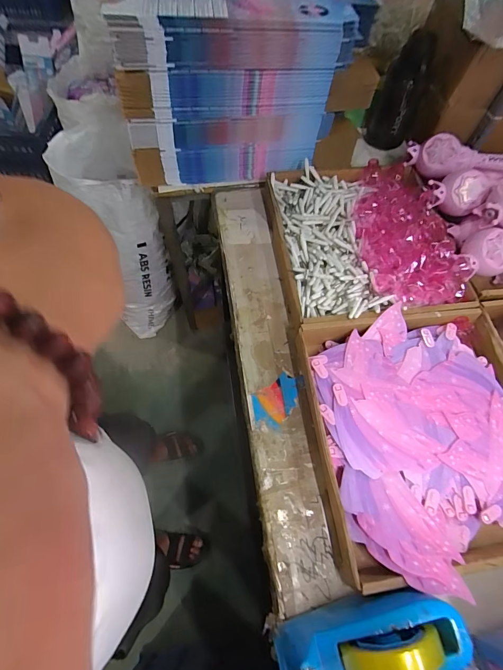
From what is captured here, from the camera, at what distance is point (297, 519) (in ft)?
1.658

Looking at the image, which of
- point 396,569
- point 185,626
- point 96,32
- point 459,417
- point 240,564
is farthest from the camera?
point 96,32

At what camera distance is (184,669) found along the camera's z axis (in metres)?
0.889

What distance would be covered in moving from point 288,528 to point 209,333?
95.1 cm

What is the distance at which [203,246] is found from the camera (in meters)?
1.054

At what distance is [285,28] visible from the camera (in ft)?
1.964

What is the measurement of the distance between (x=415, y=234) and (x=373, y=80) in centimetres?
33.9

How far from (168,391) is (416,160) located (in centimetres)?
106.6

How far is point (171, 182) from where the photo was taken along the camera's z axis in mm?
802

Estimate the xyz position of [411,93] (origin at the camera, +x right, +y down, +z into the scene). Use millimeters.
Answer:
(366, -552, 792)

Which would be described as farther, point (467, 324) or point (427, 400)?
point (467, 324)

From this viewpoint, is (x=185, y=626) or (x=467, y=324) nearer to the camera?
(x=467, y=324)

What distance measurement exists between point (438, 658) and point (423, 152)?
86.1 cm

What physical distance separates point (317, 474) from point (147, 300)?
3.128 ft

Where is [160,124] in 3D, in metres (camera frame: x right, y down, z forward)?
(-0.179, -0.415, 0.685)

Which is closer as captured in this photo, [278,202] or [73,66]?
[278,202]

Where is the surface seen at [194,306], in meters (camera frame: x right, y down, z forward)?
(-0.216, -0.108, 1.319)

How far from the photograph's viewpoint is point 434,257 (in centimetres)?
64.6

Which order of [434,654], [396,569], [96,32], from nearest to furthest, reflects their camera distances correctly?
[434,654] < [396,569] < [96,32]

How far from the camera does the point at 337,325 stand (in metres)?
0.604

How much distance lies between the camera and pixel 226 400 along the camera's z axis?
1302 millimetres

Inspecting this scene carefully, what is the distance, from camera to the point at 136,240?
105.6 cm

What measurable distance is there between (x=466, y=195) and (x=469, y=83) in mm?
259
